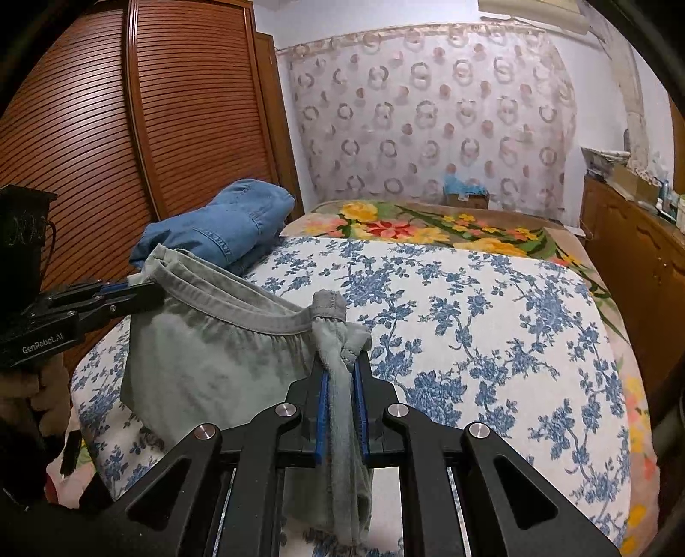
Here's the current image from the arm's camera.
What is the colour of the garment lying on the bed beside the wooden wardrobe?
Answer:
Blue
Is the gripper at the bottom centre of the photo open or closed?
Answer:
The gripper is closed on a piece of fabric.
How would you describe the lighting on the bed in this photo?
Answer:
The bed is evenly lit and its printed pattern is clearly visible.
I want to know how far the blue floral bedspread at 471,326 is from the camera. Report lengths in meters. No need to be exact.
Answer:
0.25 meters
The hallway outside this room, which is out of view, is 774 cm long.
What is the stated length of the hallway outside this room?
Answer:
774 cm
